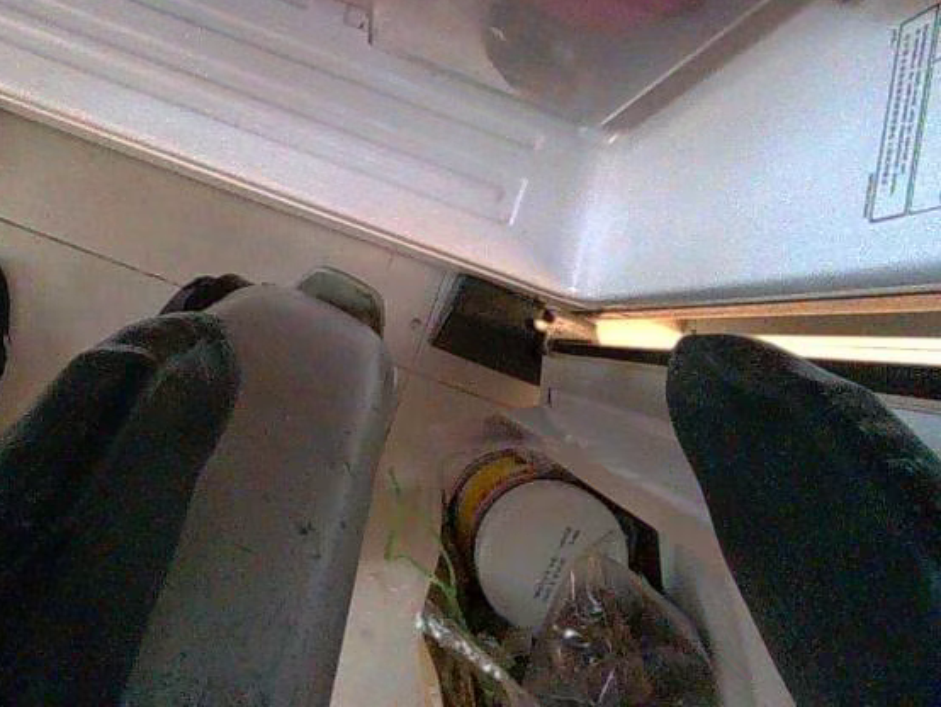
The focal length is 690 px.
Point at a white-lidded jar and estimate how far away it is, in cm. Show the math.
Position in the image: (535, 537)
Edges: (504, 493), (564, 577)
Apparent size = sqrt((564 - 504)^2 + (577 - 493)^2) = 103 px
Real size ≈ 7.3 cm
Distance from the camera = focal length * real size / apparent size = 690 * 7.3 / 103 = 48.9 cm
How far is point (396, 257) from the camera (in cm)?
58.4
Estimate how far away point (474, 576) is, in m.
0.520
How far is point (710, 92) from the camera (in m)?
0.344
